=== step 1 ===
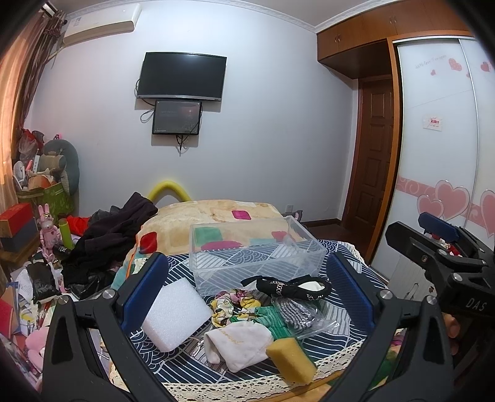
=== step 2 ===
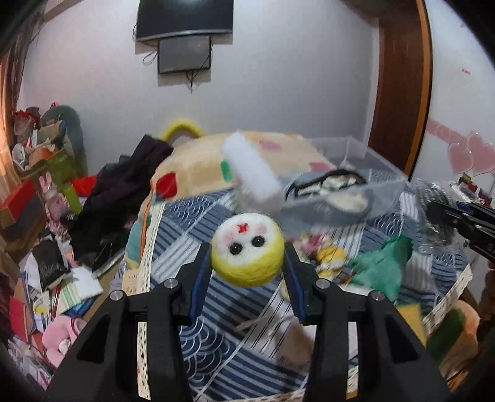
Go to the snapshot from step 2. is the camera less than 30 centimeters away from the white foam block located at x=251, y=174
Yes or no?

yes

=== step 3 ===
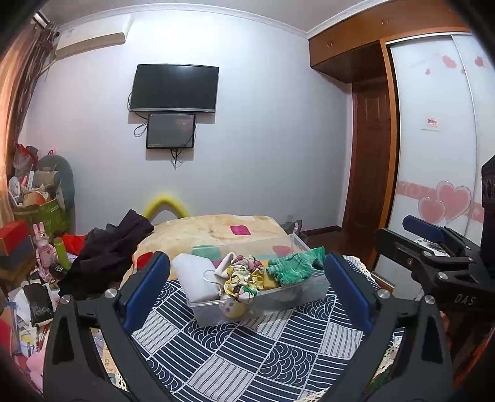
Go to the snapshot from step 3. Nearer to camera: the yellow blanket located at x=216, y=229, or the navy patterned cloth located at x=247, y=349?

the navy patterned cloth

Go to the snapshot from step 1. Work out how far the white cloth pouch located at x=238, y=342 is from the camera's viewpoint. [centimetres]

19.0 centimeters

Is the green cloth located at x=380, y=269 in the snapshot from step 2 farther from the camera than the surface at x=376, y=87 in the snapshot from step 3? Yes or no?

no

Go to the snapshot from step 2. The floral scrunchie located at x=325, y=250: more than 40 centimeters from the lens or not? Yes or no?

no

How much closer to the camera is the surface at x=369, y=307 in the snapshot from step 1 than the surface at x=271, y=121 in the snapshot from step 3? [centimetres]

165.8 centimeters

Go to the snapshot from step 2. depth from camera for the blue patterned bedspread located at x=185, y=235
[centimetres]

25.6 centimeters

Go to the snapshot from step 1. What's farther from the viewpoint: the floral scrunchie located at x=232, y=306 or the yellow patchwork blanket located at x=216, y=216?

the yellow patchwork blanket

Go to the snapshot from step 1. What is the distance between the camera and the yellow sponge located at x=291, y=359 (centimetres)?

15.7 centimeters

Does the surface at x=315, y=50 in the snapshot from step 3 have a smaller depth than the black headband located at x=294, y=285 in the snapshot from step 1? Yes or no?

no

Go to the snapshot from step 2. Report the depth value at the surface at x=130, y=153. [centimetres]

134.2 centimeters

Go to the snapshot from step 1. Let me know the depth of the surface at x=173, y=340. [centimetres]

17.3 centimeters

